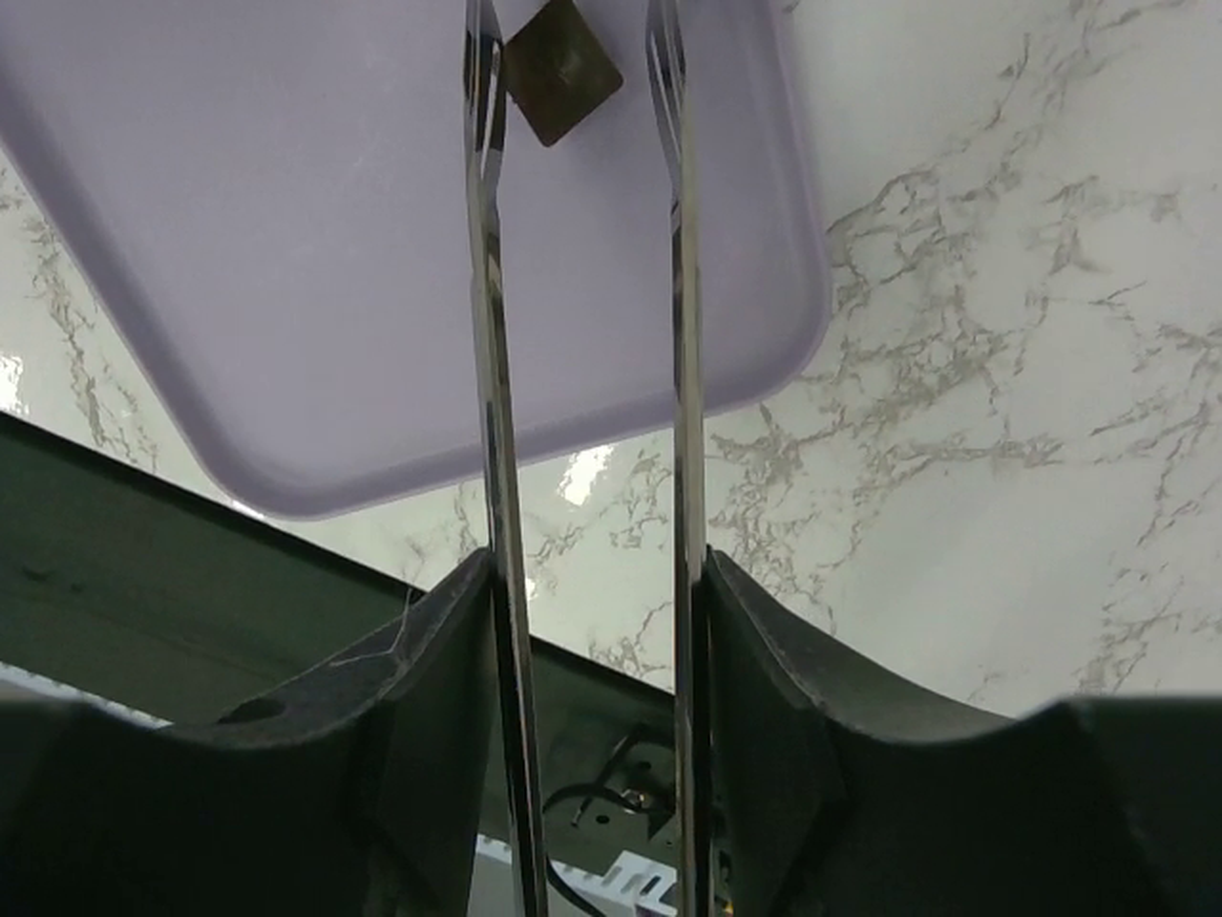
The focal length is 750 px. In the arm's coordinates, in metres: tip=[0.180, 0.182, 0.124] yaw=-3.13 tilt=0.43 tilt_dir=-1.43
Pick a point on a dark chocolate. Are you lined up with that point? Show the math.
Dark chocolate: pixel (560, 71)
Spot straight below the gripper: (619, 379)
Gap right in the picture ~ -0.014 m
Gap up in the picture ~ 0.091 m
Picture right, in the arm's axes = (cos(yaw), sin(yaw)) = (cos(-3.13), sin(-3.13)) = (-1.000, -0.012)
Picture up, in the arm's axes = (-sin(yaw), cos(yaw)) = (0.012, -1.000)
Move = gap right * picture right + gap up * picture up = -0.014 * (-1.000, -0.012) + 0.091 * (0.012, -1.000) = (0.015, -0.091) m
Target = tip + move = (0.180, 0.182) + (0.015, -0.091) = (0.195, 0.091) m
Distance to move = sqrt(0.015**2 + (-0.091)**2) = 0.092 m
Lined up (within 0.02 m)? 0.092 >= 0.02, so no
